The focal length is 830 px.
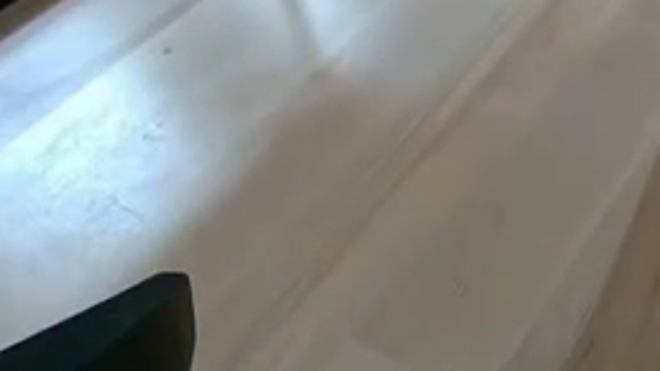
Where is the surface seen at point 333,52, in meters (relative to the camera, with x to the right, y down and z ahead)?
(0.003, -0.055, 0.344)

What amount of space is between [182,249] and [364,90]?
0.093 meters

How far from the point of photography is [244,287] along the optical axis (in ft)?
0.864

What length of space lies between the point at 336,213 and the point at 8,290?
110 millimetres

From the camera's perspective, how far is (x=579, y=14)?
0.326 metres

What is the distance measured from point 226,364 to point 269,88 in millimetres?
128

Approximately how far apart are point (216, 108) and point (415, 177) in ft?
0.308

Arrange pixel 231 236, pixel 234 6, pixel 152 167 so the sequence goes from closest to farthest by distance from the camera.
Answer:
pixel 231 236, pixel 152 167, pixel 234 6

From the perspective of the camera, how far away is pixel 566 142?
276mm

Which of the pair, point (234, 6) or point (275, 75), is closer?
point (275, 75)

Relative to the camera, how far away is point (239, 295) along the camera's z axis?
26.1 cm

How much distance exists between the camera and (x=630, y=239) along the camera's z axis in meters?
0.240

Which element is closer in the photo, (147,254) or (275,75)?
(147,254)

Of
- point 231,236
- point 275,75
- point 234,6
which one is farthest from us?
point 234,6

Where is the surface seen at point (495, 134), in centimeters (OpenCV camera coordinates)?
(5.9, -1.8, 28.7)

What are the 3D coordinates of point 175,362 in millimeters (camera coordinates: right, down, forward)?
(-18, 21, 104)

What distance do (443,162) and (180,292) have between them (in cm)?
18.7

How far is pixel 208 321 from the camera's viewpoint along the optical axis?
0.844ft

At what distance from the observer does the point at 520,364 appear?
220 millimetres

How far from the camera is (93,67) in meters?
0.373

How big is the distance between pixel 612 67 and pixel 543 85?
2.7 centimetres

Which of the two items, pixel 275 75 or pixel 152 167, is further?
pixel 275 75

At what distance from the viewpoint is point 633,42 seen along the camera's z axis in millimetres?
307
